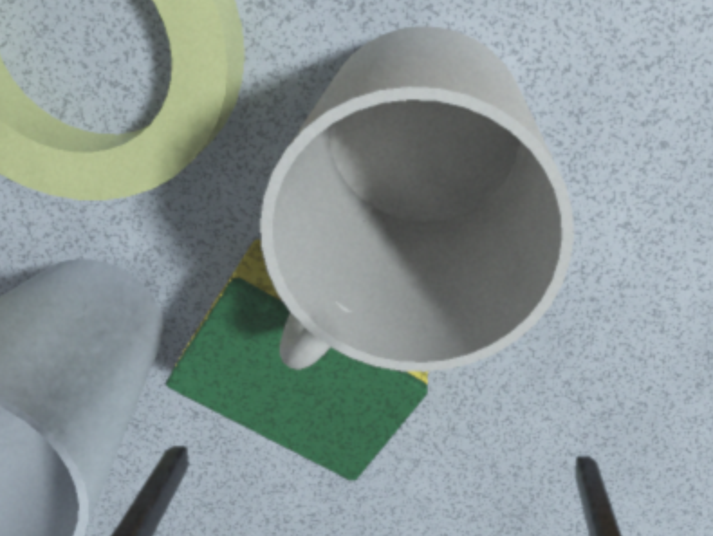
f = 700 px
(1) What's the camera's distance to the point at (4, 98)?
Solution: 276 mm.
(2) Would you say the sponge @ (278, 399) sits under 400 mm away from the camera? (yes/no)
Solution: Yes.
(3) which one is more distant the mug @ (416, 210) or the point at (518, 6)
Solution: The mug @ (416, 210).
(4) Give me the depth of the point at (334, 372).
Solution: 284 mm.
(5) Of the two, the point at (537, 426) and the point at (547, 51), which is closest to the camera?
Solution: The point at (547, 51).
